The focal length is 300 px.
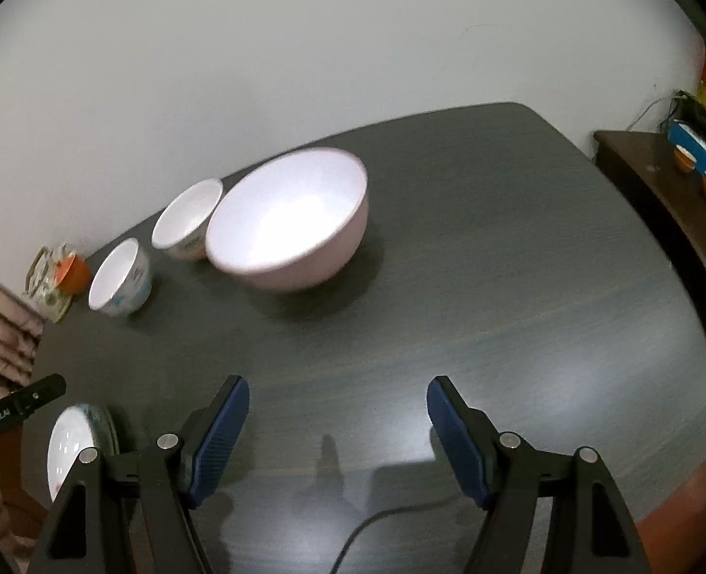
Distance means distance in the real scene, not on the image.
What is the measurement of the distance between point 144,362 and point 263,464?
0.691ft

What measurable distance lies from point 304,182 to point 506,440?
0.290m

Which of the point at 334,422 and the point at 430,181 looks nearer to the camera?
the point at 334,422

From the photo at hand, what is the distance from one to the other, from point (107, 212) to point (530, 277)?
28.62 inches

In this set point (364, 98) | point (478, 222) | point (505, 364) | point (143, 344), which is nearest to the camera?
point (505, 364)

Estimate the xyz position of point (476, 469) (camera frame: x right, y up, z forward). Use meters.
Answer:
(0.034, -0.049, 0.065)

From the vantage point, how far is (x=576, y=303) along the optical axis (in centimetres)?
20.3

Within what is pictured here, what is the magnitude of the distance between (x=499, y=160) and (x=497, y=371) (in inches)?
10.26

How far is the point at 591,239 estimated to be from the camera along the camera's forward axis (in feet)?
0.747

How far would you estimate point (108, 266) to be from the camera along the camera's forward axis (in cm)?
34.6

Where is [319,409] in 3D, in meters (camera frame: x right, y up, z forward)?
(-0.025, -0.094, 0.215)

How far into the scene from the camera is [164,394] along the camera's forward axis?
0.260 meters

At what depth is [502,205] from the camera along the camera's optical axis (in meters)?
0.278

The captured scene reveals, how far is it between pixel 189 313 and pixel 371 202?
246 millimetres

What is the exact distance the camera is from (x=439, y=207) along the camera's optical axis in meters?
0.297

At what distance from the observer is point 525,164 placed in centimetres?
30.4

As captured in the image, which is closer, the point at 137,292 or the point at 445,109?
the point at 137,292

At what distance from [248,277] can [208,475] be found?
16.9 centimetres

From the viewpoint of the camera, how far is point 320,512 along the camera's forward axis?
0.552ft

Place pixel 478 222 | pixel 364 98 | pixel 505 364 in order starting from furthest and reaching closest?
pixel 364 98 → pixel 478 222 → pixel 505 364

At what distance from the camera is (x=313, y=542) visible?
6.07 inches

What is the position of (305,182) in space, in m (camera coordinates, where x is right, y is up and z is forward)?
(-0.049, 0.109, 0.297)

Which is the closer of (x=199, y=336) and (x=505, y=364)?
(x=505, y=364)
